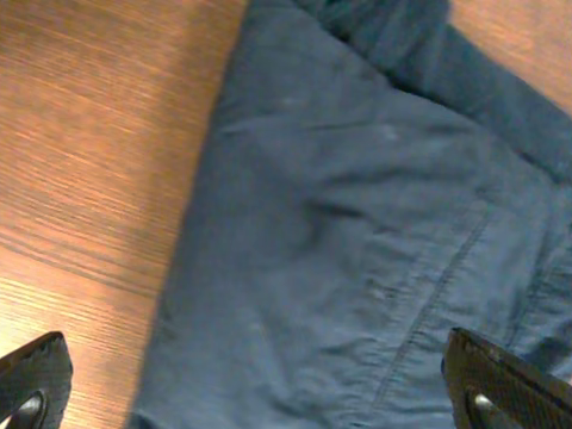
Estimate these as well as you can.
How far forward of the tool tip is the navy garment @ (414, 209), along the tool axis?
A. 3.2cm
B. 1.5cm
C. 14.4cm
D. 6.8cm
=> C
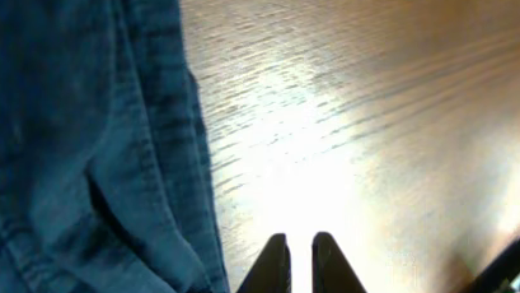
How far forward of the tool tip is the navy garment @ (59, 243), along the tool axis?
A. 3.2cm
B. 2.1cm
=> A
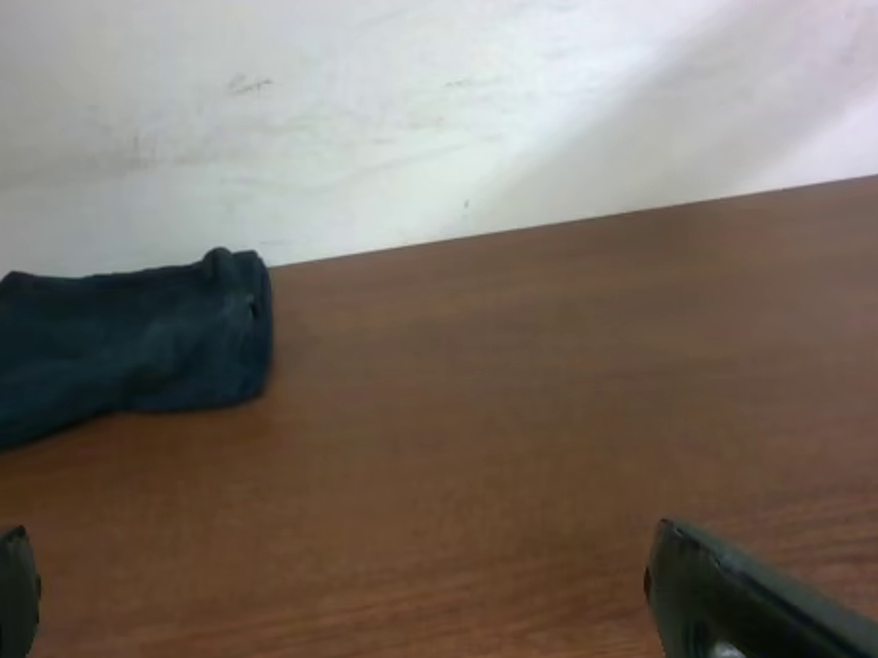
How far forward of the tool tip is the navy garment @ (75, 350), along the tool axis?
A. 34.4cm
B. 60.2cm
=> A
